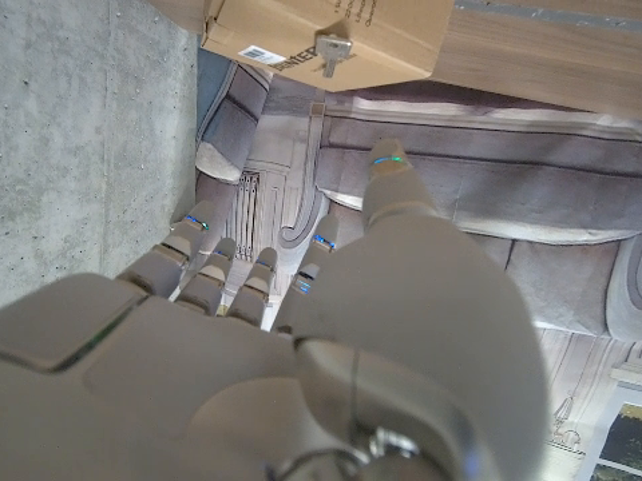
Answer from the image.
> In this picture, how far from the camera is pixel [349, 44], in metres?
0.191 m
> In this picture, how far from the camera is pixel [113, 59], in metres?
0.407 m
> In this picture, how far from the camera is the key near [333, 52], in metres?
0.204 m
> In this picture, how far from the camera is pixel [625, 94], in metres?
0.441 m
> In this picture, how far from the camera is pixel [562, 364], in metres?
0.626 m
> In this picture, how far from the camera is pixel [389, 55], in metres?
0.211 m
